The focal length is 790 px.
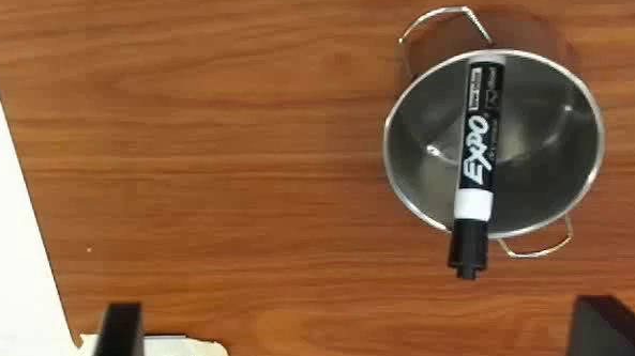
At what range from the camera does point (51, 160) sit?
0.489 metres

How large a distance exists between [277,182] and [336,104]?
6.2 centimetres

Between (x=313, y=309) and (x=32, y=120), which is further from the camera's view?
(x=313, y=309)

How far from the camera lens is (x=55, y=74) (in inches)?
18.06

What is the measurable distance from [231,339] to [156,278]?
6.9 centimetres

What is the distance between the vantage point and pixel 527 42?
374 millimetres

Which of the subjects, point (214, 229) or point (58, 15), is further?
point (214, 229)

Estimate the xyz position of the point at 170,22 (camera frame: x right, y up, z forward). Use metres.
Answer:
(-0.081, 0.086, 0.435)

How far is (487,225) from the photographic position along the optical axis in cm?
38.4

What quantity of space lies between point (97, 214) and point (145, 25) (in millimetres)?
137

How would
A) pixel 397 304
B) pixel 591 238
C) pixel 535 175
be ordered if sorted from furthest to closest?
pixel 397 304
pixel 591 238
pixel 535 175

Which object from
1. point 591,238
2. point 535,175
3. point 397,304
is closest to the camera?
point 535,175

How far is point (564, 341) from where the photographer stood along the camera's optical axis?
1.640ft

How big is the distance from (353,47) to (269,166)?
0.088 m

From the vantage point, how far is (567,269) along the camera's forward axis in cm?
47.6

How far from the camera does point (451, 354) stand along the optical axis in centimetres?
51.8

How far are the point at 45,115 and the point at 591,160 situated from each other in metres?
0.308

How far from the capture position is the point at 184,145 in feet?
1.545

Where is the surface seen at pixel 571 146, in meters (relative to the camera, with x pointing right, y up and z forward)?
(0.125, 0.015, 0.414)

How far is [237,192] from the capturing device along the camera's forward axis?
482 millimetres

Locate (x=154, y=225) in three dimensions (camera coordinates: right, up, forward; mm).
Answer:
(-106, -30, 502)

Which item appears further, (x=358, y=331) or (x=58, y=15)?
(x=358, y=331)

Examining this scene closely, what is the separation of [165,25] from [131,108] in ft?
0.189
